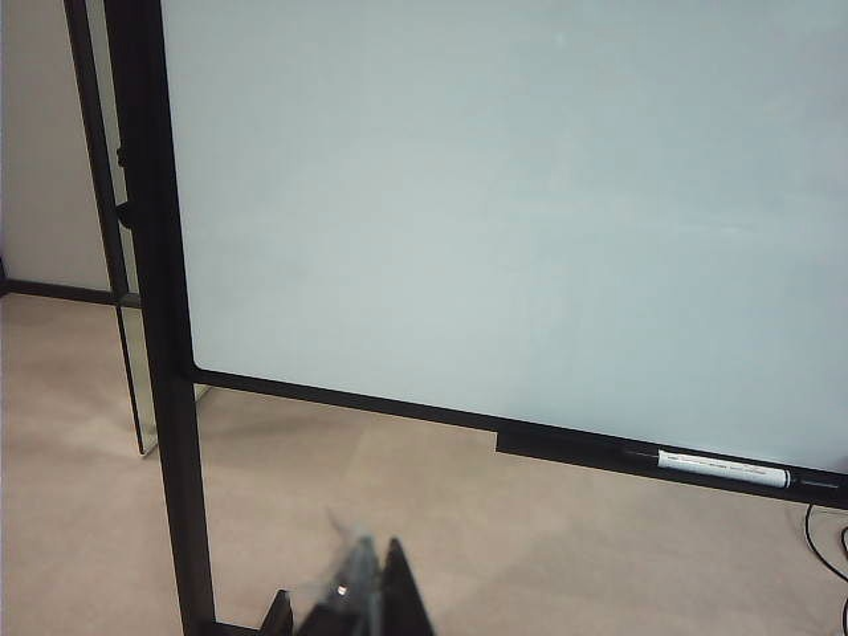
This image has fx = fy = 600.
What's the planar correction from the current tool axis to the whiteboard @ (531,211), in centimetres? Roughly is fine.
right: 8 and down: 7
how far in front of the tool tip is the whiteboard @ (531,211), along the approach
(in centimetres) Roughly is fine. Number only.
39
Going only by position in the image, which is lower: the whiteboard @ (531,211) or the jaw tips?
the jaw tips
